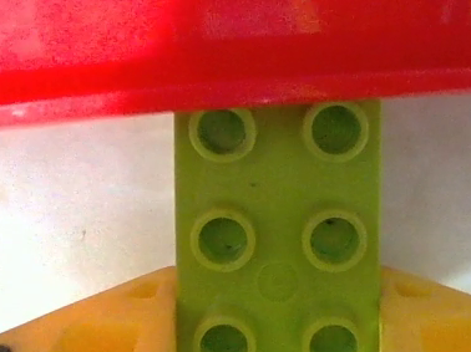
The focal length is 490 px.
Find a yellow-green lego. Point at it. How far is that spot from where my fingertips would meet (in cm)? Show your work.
Where the fingertips would meet: at (265, 294), depth ~ 9.3 cm
Yellow-green lego: at (279, 182), depth ~ 7.3 cm
Forward = object depth - fingertip depth = 7.3 - 9.3 = -2.0 cm
Right of the fingertips ~ 0.2 cm
Down from the fingertips ~ -2.5 cm
Straight-line distance = sqrt(forward**2 + right**2 + down**2) = sqrt((-2.0)**2 + 0.2**2 + (-2.5)**2) = 3.2 cm
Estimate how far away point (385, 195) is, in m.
0.094
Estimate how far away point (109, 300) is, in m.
0.076
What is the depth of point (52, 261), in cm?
9.6
